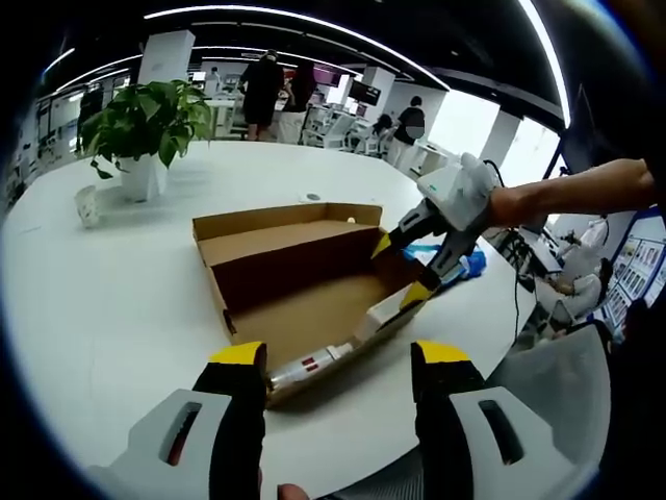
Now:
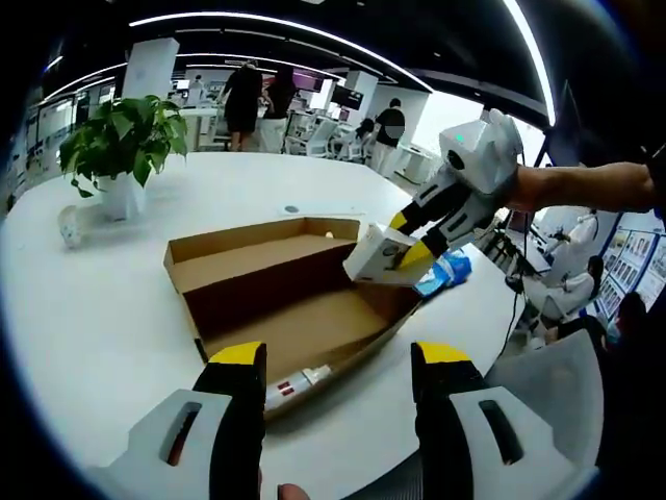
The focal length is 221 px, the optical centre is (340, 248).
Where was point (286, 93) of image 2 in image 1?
[307, 87]
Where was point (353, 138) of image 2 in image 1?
[370, 133]
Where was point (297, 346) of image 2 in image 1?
[318, 325]
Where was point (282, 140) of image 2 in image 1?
[299, 133]
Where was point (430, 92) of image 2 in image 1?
[447, 90]
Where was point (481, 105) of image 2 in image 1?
[497, 106]
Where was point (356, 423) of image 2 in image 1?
[373, 403]
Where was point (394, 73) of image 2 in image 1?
[412, 70]
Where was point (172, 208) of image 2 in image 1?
[193, 191]
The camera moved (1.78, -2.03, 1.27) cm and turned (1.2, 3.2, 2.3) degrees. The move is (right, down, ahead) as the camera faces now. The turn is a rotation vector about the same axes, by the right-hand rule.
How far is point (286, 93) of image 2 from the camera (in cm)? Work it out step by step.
Same point in image 1: (307, 87)
Lens distortion: too large to triangulate
Depth ≈ 219.3 cm
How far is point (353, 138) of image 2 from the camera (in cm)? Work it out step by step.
Same point in image 1: (370, 133)
Lens distortion: too large to triangulate
Depth ≈ 316.2 cm
